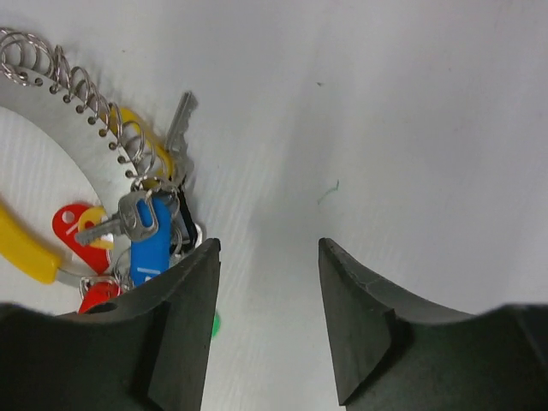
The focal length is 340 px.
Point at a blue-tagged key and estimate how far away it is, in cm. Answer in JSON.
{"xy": [149, 260], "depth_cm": 16.8}
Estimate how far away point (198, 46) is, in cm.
17.3
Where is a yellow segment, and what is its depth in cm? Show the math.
Position in the image: (21, 250)
Edges: (10, 261), (31, 237)
Span in the image = √((31 − 10)² + (261 − 237)²) = 32 px
Actual span ≈ 1.7 cm
Distance = focal length × actual span ÷ span in the image = 340 × 1.7 ÷ 32 = 18.1 cm
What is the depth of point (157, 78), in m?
0.175
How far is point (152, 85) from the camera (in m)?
0.176
